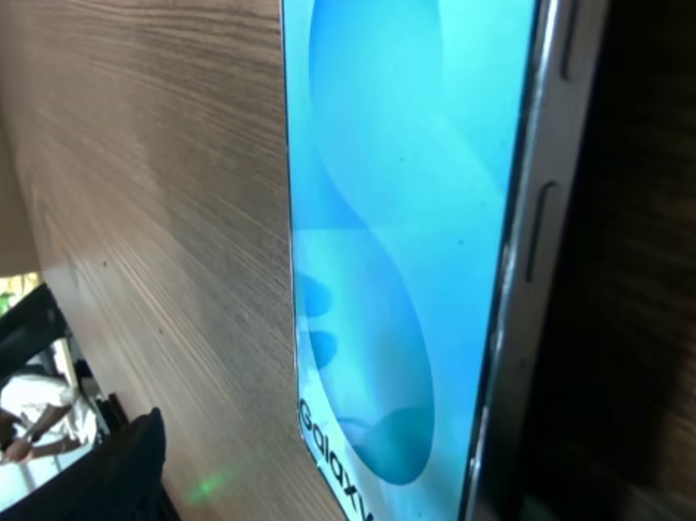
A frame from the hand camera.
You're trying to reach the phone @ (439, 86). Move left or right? right
